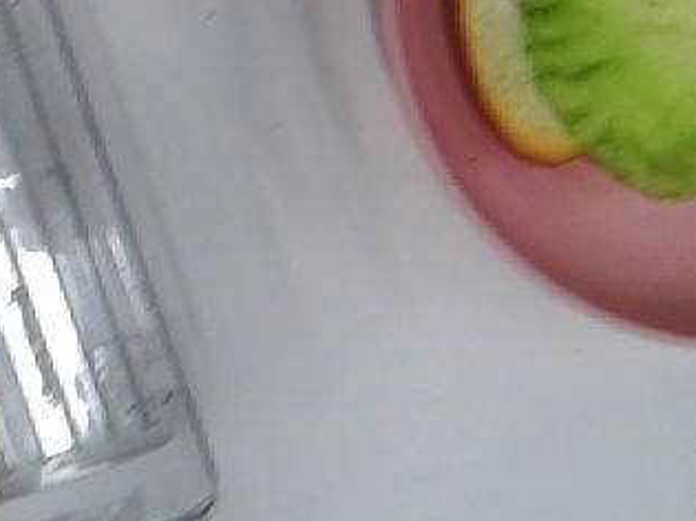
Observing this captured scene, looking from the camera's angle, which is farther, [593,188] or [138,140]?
[593,188]

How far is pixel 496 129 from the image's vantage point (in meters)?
0.33

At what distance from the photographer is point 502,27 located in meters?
0.32

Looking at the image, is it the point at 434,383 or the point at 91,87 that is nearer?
the point at 91,87

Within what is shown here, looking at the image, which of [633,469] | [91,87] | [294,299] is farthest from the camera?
[633,469]

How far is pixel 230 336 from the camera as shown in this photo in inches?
13.35

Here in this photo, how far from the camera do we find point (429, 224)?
1.137 feet

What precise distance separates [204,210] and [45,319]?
0.06 meters

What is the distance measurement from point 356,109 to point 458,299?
0.225 ft

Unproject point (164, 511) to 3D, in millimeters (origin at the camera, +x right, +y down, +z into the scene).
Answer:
(-54, 73, 327)

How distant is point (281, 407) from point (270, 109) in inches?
3.65

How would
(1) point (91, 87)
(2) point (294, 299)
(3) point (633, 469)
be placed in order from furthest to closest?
(3) point (633, 469)
(2) point (294, 299)
(1) point (91, 87)

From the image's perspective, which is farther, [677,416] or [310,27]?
[677,416]

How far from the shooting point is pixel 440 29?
32.4 cm

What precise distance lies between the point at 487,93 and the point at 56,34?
12.9cm

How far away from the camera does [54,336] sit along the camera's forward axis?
32.8cm

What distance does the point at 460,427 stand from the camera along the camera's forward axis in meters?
0.36

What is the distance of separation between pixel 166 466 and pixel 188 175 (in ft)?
0.29

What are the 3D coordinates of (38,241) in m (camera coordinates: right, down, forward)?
(-0.093, -0.005, 0.323)

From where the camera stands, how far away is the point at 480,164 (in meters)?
0.33

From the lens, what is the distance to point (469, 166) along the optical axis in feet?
1.08

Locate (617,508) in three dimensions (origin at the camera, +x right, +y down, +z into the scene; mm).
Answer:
(87, 79, 372)

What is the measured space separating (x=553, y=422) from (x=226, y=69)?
6.07 inches
